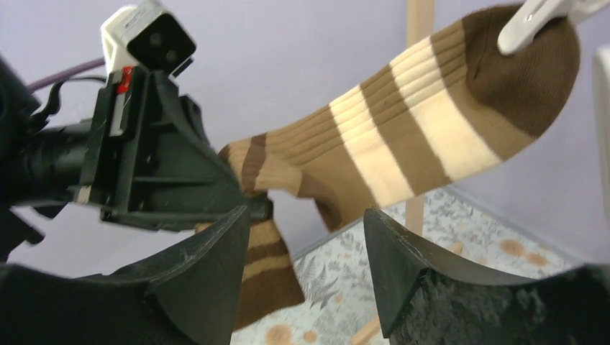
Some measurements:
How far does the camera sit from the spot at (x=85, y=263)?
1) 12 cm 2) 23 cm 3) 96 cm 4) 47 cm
4)
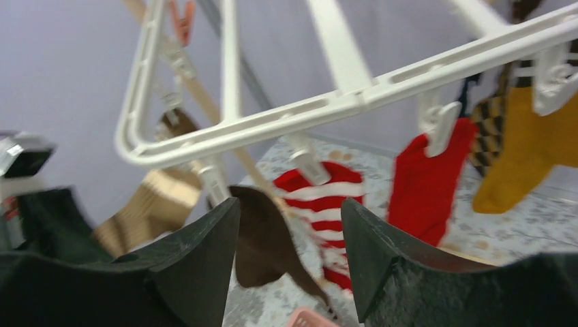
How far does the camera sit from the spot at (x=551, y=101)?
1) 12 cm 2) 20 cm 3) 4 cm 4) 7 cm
2)
